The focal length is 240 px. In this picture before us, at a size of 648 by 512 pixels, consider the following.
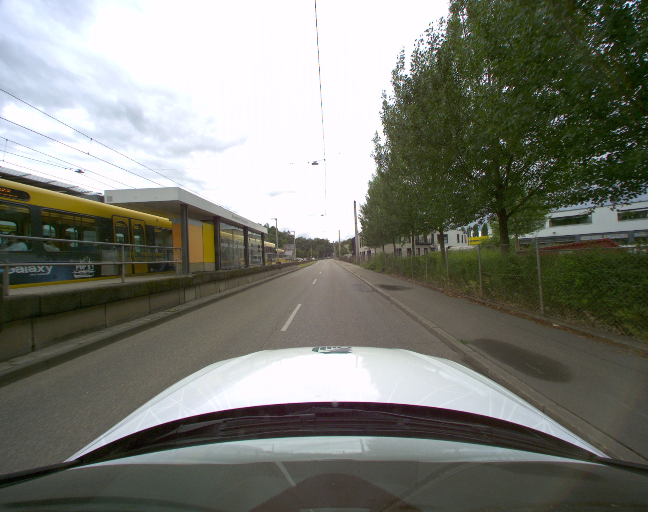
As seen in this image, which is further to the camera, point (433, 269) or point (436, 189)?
point (433, 269)

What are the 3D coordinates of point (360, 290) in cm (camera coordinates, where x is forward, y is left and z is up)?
(1119, -148, -163)

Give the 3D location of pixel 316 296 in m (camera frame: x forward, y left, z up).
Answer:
(9.38, 0.46, -1.60)

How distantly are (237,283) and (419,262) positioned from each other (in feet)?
30.4

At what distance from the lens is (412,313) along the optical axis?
599 centimetres

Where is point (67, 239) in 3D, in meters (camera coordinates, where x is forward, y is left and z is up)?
(4.48, 4.82, 0.27)

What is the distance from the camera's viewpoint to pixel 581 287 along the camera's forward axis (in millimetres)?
4264

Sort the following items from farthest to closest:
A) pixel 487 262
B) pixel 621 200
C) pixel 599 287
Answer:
pixel 487 262
pixel 621 200
pixel 599 287

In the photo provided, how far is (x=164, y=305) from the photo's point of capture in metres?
6.75

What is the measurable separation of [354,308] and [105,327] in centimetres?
575

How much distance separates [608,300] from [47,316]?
8957 millimetres

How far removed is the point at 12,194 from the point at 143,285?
349cm

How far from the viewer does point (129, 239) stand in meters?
8.80

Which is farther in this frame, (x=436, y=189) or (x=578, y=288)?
(x=436, y=189)

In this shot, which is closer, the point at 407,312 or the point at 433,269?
the point at 407,312

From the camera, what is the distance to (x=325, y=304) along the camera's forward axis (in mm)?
7721

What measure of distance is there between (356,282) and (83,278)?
11393 millimetres

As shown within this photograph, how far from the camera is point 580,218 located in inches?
1515

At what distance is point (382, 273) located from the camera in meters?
18.6

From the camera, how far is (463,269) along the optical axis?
8.35m

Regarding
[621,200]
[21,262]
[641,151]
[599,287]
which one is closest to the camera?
[641,151]

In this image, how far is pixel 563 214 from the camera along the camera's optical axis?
1438 inches

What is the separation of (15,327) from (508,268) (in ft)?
30.8
